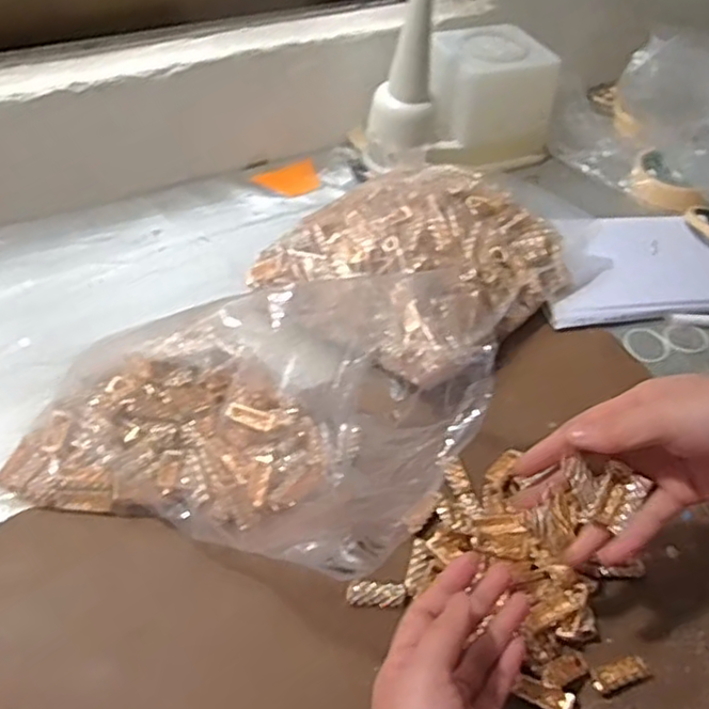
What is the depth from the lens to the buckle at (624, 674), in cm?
45.5
